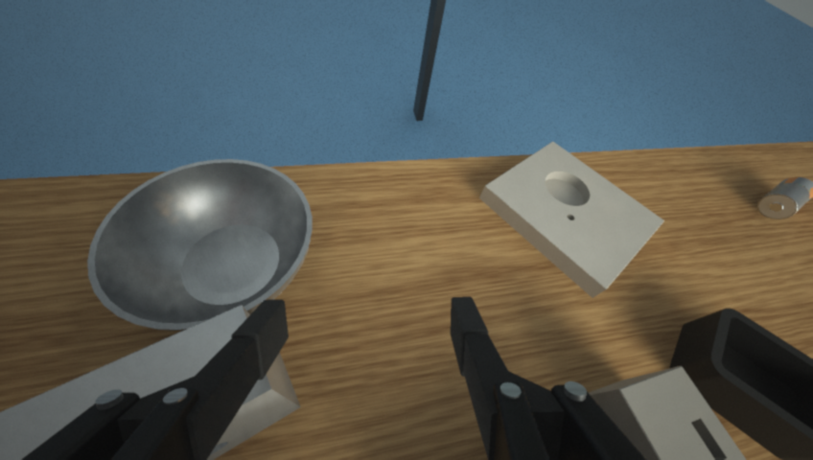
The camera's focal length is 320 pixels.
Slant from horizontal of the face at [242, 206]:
49 deg
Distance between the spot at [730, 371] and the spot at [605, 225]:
12.1 cm
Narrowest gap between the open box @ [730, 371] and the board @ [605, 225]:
5.6 cm
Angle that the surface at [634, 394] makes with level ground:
0 deg
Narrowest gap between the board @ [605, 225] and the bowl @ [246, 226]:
14.4 cm
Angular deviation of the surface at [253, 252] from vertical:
90 deg
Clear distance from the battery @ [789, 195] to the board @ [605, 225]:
13.4 cm
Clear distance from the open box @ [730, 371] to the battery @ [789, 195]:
17.1 cm
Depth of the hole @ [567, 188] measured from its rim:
1.0 cm
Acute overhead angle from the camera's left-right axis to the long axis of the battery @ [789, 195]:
32 deg
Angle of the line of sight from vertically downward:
35 deg
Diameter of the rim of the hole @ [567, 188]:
4.0 cm
